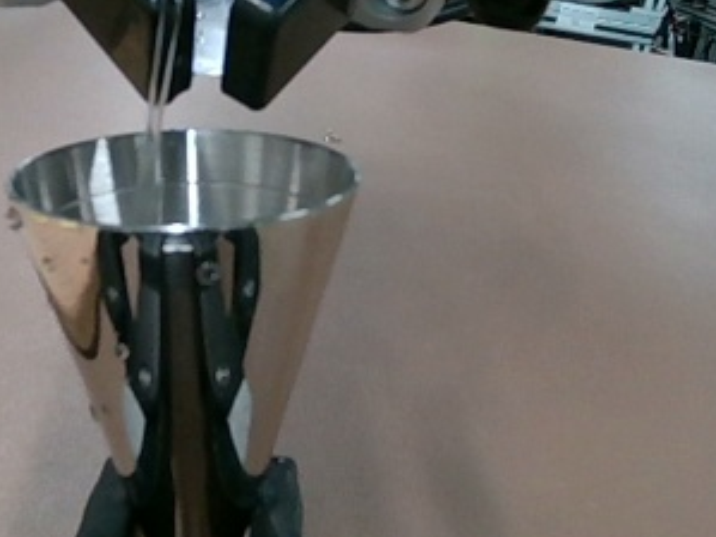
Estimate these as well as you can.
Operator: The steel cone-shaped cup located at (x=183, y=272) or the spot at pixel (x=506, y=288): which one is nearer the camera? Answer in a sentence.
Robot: The nearer one is the steel cone-shaped cup located at (x=183, y=272).
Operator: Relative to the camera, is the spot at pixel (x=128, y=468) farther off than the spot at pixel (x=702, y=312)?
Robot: no
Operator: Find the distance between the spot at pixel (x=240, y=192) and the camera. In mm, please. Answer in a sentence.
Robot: It's roughly 145 millimetres from the lens.
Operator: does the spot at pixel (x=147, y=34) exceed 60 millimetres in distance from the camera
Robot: yes
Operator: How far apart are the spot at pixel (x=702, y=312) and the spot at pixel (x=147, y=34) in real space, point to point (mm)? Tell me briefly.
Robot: Approximately 392 millimetres.
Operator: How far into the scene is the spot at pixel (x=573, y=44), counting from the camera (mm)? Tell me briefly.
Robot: 1285 millimetres from the camera.
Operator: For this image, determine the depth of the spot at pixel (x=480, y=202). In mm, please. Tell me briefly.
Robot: Estimated at 572 millimetres.
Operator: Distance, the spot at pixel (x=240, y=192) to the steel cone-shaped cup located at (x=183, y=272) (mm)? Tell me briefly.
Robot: Close to 40 millimetres.
